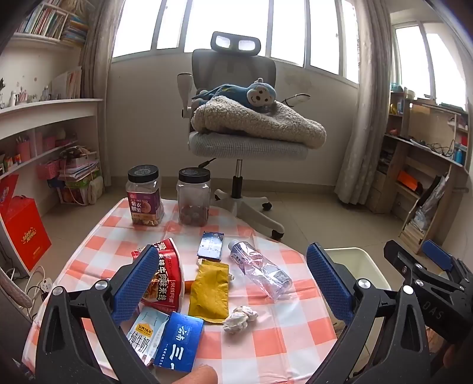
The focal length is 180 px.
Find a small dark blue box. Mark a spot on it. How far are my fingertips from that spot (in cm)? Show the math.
Where the fingertips would meet: pixel (232, 243), depth: about 13.1 cm
Small dark blue box: pixel (210, 241), depth: about 45.3 cm
Ahead = object depth - fingertip depth = 45.3 - 13.1 = 32.2 cm
Right of the fingertips: about -5.6 cm
Down from the fingertips: about 8.3 cm
Total distance = sqrt(ahead^2 + right^2 + down^2) = sqrt(32.2^2 + (-5.6)^2 + 8.3^2) = 33.7 cm
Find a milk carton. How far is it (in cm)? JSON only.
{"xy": [146, 337], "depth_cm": 19.9}
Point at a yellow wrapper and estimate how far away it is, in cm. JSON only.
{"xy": [210, 291], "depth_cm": 31.3}
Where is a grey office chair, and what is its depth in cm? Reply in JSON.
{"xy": [245, 142], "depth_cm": 58.9}
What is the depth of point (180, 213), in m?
0.533
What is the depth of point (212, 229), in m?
0.537
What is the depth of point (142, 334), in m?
0.200
